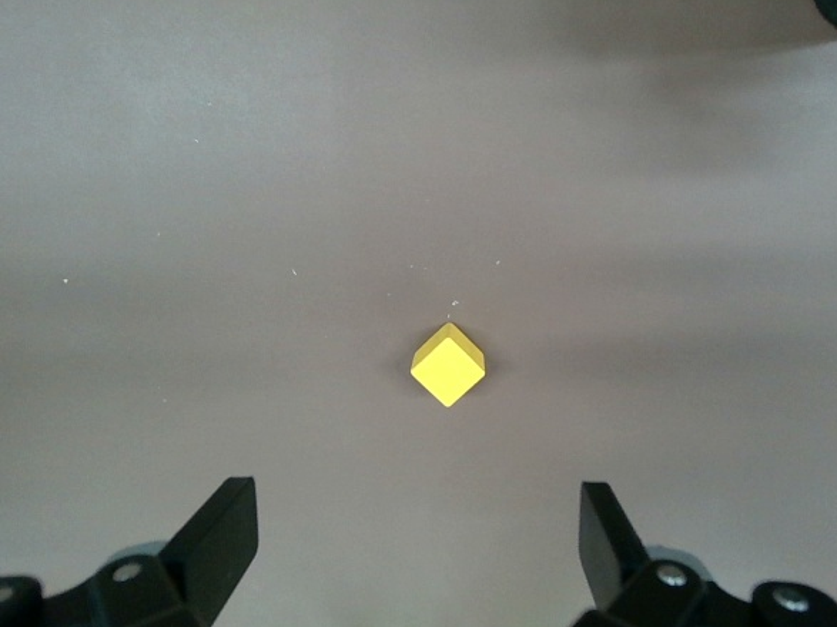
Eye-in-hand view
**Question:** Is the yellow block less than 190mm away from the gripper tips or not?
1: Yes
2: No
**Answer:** 2

